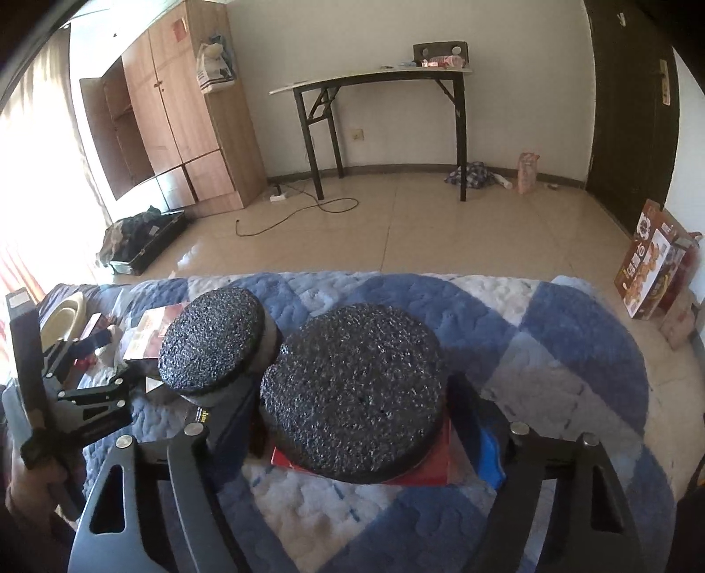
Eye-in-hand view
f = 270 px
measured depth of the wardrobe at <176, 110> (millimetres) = 1140
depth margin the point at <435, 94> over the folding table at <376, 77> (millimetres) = 259
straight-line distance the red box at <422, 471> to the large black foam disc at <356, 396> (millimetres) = 63
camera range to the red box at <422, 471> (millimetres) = 113
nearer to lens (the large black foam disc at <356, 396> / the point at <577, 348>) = large black foam disc at <356, 396>
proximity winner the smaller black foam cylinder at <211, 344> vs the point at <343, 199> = smaller black foam cylinder at <211, 344>
